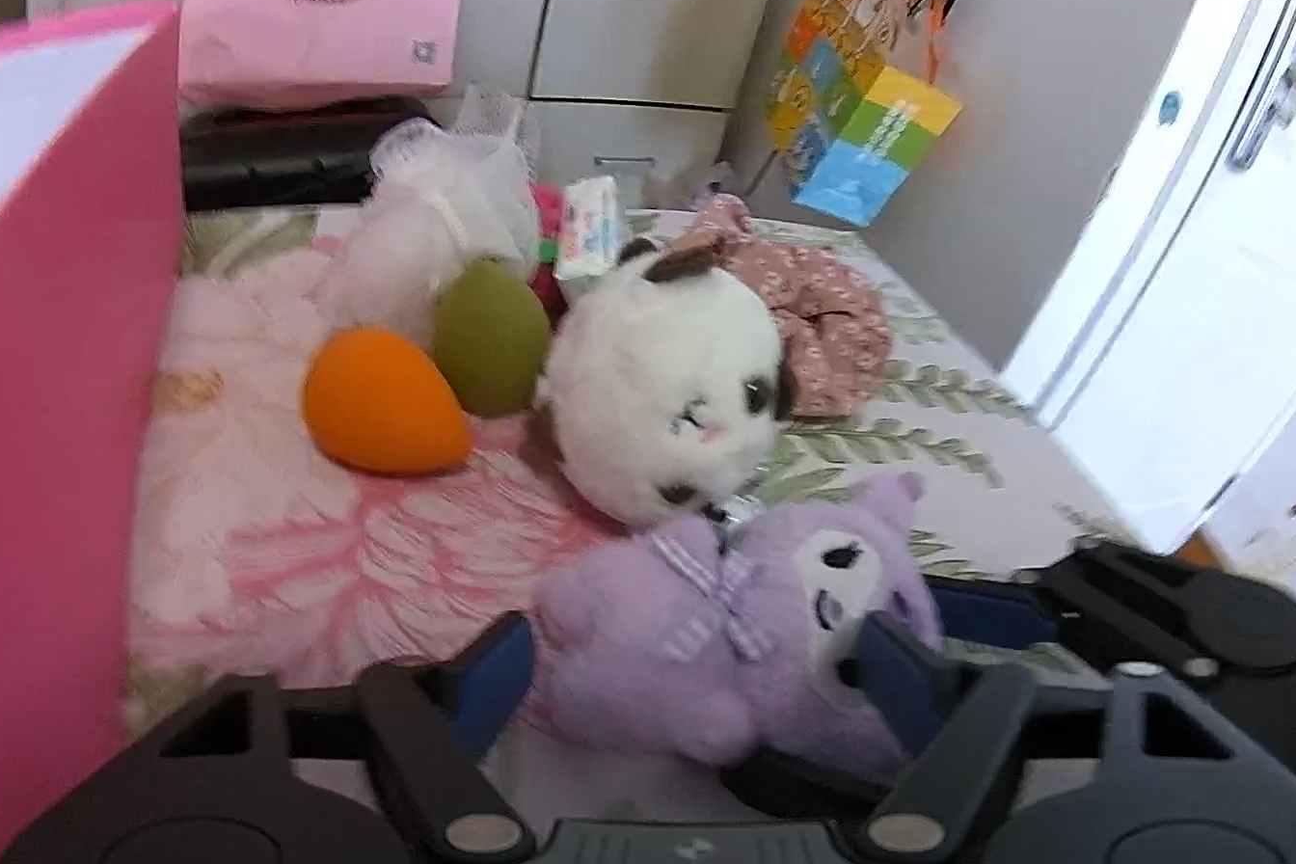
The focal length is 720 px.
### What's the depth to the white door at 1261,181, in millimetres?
roughly 590 millimetres

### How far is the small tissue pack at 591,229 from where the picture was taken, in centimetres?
roughly 26.1 centimetres

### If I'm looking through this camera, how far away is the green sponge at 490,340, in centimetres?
roughly 21.7 centimetres

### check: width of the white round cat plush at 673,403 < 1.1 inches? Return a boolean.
false

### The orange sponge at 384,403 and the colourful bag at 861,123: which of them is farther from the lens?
the colourful bag

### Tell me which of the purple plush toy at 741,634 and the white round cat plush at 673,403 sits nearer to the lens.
the purple plush toy

